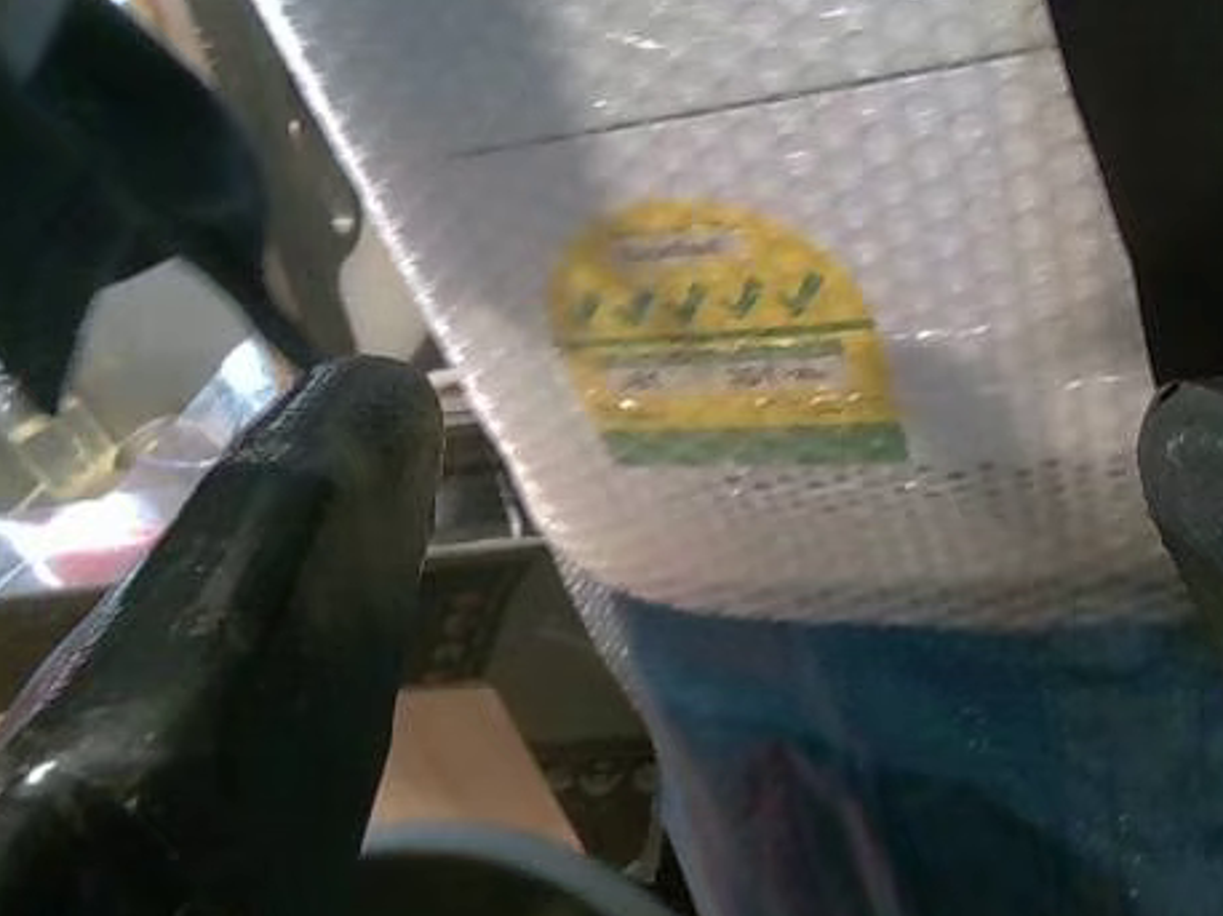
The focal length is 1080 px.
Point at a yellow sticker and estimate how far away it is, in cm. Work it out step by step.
Location: (719, 343)
Edges: (554, 332), (874, 332)
Size in the image = 874 - 554 = 320 px
Real size ≈ 8.1 cm
Distance from the camera = focal length * real size / size in the image = 1080 * 8.1 / 320 = 27.3 cm
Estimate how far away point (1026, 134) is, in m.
0.200
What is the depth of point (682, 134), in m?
0.223
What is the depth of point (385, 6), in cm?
22.5
